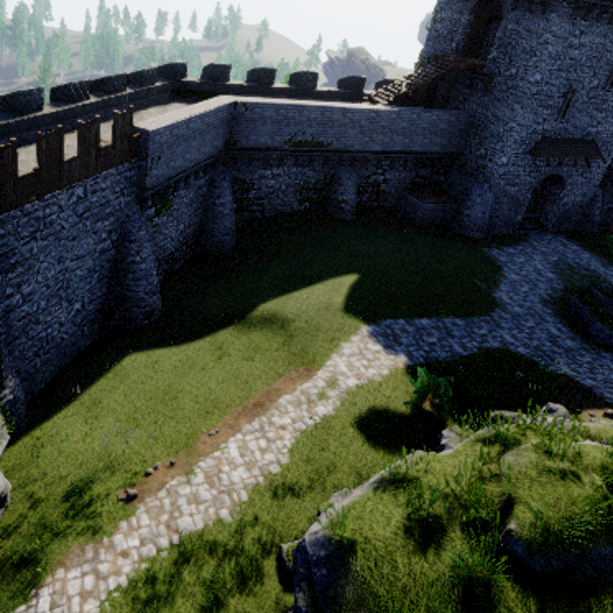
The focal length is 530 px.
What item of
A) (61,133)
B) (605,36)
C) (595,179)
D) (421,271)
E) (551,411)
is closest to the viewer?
(61,133)

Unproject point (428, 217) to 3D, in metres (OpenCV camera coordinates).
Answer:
(7.62, -5.88, 35.12)

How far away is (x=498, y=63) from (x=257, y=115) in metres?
15.7

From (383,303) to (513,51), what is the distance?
18068mm

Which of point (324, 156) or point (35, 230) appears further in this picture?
point (324, 156)

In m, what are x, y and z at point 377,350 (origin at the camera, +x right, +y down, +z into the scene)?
(2.68, 1.65, 22.30)

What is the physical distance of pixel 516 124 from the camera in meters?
32.3

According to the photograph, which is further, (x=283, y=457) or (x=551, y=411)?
(x=551, y=411)

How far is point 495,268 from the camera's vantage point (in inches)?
1230

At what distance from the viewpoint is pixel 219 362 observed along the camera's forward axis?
21.7m

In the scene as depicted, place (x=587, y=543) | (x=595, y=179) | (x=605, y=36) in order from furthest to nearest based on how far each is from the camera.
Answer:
(x=595, y=179), (x=605, y=36), (x=587, y=543)

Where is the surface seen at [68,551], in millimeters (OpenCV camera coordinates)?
(-5802, 5876, 12824)

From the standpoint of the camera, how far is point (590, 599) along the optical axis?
978cm

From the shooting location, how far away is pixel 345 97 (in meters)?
33.8

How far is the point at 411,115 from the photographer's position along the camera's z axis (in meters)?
32.1

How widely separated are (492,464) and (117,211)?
620 inches

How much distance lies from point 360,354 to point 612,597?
12.6 m

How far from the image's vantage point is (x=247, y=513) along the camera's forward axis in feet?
48.5

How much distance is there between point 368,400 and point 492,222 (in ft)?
67.6

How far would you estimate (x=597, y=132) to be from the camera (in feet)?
117

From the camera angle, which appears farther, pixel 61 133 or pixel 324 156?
pixel 324 156

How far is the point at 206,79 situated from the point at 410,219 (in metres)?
15.8

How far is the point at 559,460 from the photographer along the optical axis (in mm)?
11478
